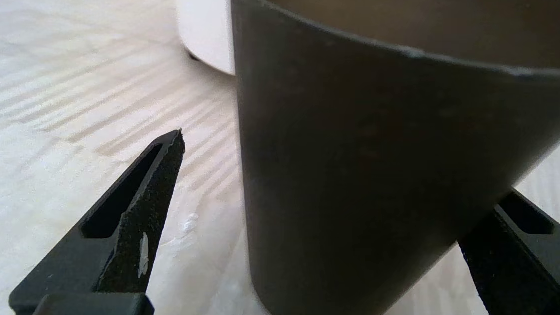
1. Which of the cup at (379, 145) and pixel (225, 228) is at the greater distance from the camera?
Pixel (225, 228).
